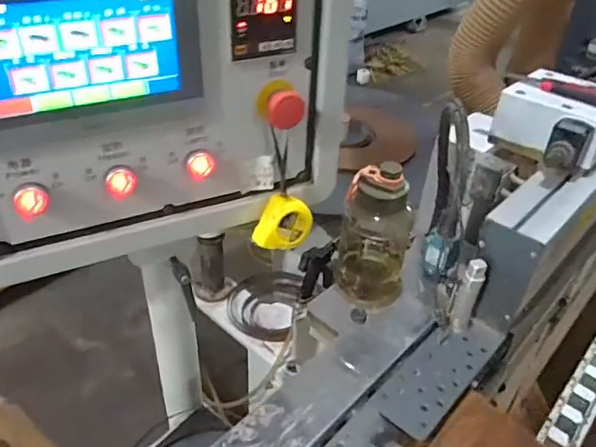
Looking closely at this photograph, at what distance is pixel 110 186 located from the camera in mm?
475

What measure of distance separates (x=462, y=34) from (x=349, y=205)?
59.4 centimetres

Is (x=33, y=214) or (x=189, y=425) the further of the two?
(x=189, y=425)

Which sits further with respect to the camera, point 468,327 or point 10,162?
point 468,327

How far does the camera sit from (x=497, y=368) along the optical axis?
0.789 m

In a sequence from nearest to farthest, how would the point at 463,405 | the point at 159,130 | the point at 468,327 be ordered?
the point at 159,130, the point at 463,405, the point at 468,327

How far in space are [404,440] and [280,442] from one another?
157 mm

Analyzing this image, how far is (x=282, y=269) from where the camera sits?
1528 mm

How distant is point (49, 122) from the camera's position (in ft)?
1.427

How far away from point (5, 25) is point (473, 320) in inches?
27.36

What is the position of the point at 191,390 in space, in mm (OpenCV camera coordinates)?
(-166, 261, 790)

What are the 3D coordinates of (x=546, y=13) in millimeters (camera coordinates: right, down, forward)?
(588, -497, 1223)

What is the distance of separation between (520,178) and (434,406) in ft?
1.292

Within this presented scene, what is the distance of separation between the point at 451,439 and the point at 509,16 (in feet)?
2.783

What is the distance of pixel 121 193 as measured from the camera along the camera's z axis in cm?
47.8

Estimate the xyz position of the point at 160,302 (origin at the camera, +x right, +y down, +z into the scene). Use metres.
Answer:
(-0.182, 0.104, 0.667)

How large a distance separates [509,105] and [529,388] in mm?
1170

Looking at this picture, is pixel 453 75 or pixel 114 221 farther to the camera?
pixel 453 75

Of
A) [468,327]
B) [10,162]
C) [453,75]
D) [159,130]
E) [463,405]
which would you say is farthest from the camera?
[453,75]

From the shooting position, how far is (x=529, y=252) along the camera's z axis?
2.162 ft

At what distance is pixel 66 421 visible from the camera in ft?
6.249

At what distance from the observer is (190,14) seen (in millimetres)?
433

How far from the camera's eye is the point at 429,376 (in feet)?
2.262
